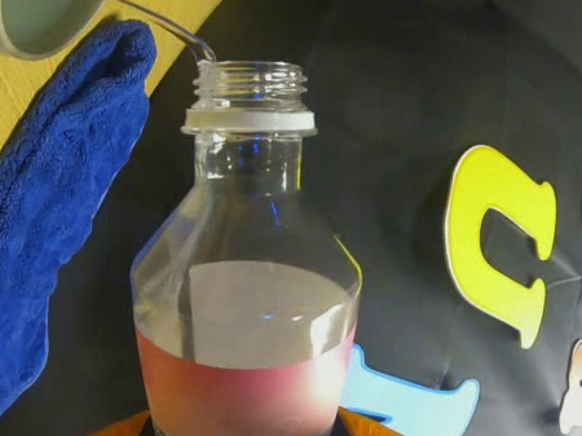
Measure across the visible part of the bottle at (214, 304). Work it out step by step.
Real span ≈ 5.2 cm
Edges: (133, 304), (357, 304)
Span in the image = 357 − 133 = 224 px
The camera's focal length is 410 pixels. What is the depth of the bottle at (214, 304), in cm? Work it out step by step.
Distance from the camera = focal length × real span / span in the image = 410 × 5.2 / 224 = 9.5 cm
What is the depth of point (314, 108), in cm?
57.1
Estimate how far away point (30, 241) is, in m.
0.288
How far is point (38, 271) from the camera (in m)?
0.310
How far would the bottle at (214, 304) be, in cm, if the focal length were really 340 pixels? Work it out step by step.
Distance from the camera = focal length × real span / span in the image = 340 × 5.2 / 224 = 7.9 cm
